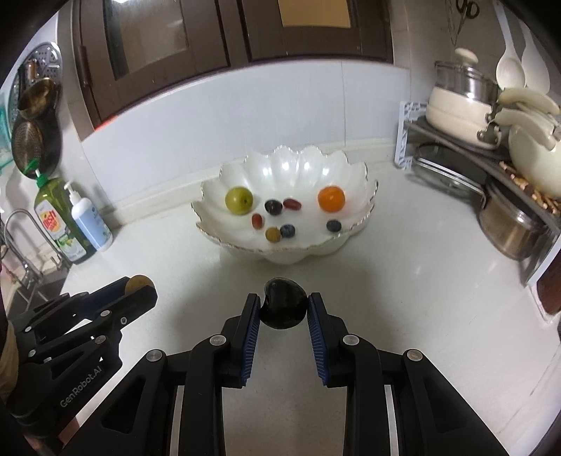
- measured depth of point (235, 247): 23.1 cm
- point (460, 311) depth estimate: 19.6 cm
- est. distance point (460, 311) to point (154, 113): 59.8 cm
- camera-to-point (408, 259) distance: 27.0 cm
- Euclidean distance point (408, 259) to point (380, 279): 5.9 cm
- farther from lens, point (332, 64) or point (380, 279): point (332, 64)
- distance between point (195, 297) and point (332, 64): 48.1 cm
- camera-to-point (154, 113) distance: 31.3 cm
